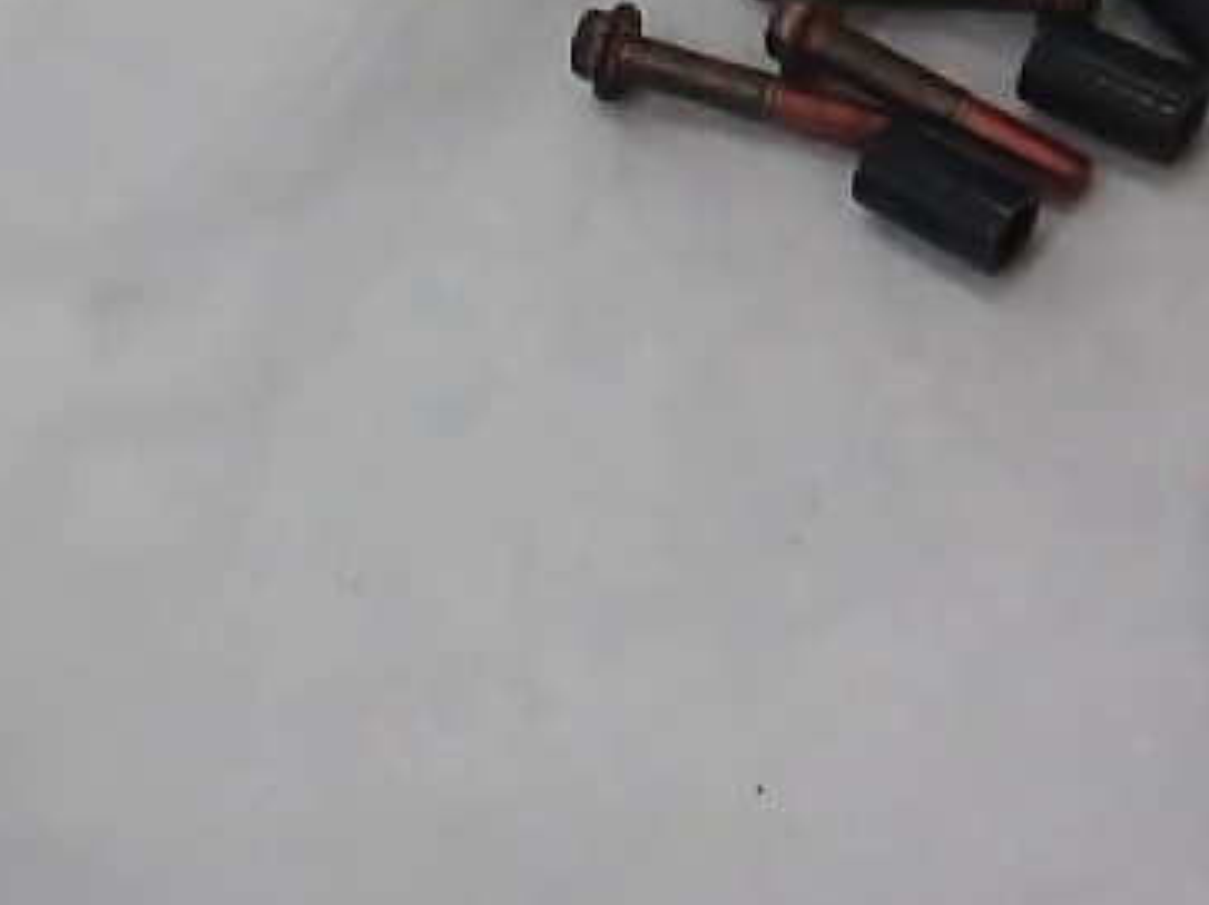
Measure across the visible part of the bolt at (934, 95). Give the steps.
True size ≈ 7.4 cm
Edges: (768, 18), (1092, 169)
Size in the image = √((1092 − 768)² + (169 − 18)²) = 357 px
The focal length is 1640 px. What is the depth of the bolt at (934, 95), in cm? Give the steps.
Depth = focal length × true size / size in the image = 1640 × 7.4 / 357 = 34.0 cm
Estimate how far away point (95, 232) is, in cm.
39.0
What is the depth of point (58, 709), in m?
0.357
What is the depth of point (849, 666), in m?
0.314
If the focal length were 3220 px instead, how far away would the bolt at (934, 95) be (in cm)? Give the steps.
Depth = focal length × true size / size in the image = 3220 × 7.4 / 357 = 66.7 cm
